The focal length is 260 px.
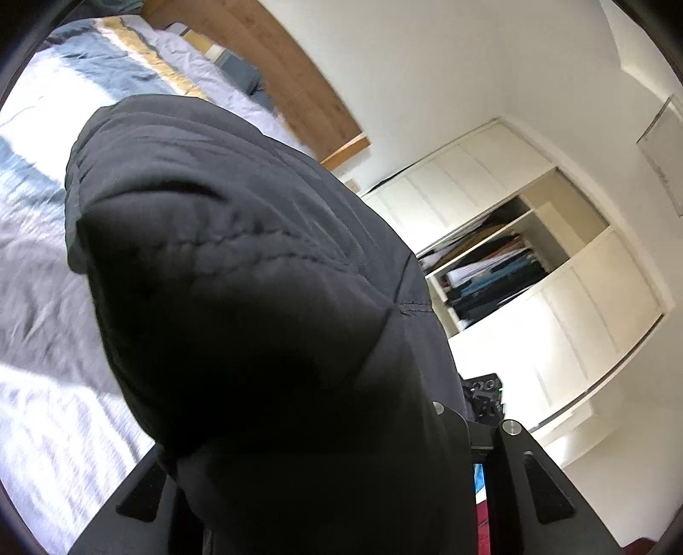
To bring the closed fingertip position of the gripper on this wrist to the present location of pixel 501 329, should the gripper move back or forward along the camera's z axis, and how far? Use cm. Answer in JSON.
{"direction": "forward", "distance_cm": 128.2}

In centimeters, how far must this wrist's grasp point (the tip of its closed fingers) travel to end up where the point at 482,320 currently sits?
160.3

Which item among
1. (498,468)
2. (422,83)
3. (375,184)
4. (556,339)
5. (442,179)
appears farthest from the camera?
(375,184)

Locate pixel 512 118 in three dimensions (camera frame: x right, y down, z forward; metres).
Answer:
(1.513, -1.582, 1.656)

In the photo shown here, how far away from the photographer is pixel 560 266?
1300 mm

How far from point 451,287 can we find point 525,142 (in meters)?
1.474

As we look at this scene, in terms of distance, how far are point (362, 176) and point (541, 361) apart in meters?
1.971

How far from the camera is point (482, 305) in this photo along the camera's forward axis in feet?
5.175

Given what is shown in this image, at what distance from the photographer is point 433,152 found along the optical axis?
2.058 m

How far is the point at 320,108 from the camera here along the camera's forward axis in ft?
4.690

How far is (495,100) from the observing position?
1.631 meters

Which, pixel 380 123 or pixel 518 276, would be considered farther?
pixel 380 123

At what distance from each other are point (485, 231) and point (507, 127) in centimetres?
116.3

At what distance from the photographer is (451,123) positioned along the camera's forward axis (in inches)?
72.01

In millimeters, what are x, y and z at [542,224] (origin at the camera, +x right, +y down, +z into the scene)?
(1369, -469, 1429)

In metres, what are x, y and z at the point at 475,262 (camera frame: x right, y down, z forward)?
(0.899, -0.203, 1.684)

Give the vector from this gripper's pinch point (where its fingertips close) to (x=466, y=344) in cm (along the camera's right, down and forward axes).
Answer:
(74.5, 29.3, 136.4)

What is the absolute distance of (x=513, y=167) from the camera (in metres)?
1.619

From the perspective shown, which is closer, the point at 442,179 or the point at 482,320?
the point at 482,320

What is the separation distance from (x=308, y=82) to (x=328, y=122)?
346mm

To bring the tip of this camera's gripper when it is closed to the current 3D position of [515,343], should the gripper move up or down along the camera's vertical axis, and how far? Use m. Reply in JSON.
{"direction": "down", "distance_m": 0.282}

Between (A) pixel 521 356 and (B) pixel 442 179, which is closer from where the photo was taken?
(A) pixel 521 356

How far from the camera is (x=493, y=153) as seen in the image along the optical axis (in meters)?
1.741

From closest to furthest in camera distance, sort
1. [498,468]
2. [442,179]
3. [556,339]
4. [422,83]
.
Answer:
[498,468]
[556,339]
[422,83]
[442,179]

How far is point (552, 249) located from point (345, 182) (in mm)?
1741

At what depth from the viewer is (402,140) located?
1901 millimetres

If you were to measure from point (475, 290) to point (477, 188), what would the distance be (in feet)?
2.628
